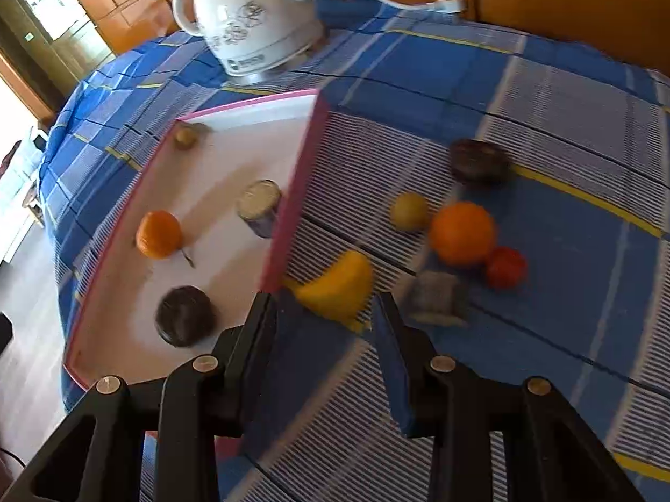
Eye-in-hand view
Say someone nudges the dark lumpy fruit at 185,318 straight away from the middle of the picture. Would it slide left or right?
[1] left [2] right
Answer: [1]
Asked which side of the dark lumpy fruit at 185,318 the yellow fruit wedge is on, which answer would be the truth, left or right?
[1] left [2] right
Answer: [2]
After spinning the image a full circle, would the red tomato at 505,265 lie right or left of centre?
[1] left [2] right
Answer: [2]
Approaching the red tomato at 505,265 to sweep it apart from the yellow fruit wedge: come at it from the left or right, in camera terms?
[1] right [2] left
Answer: [2]
